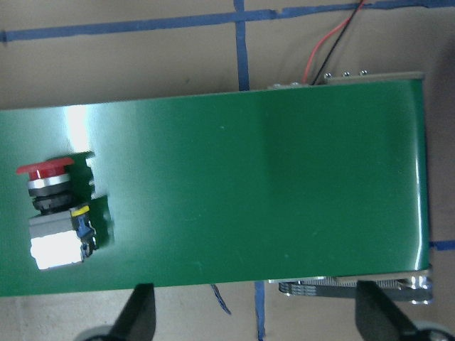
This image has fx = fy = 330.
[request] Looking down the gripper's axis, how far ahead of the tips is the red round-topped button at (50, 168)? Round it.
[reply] 4 in.
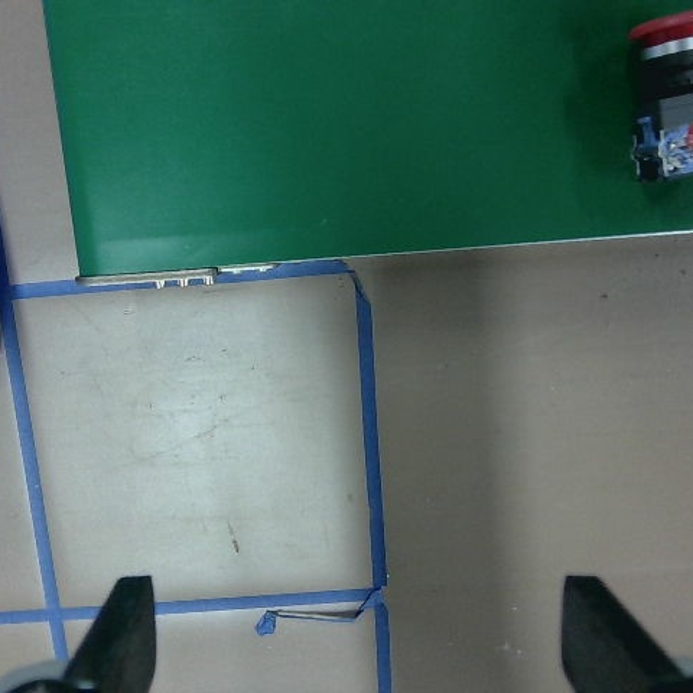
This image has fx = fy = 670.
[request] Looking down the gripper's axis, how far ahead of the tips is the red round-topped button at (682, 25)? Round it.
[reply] 8 in.
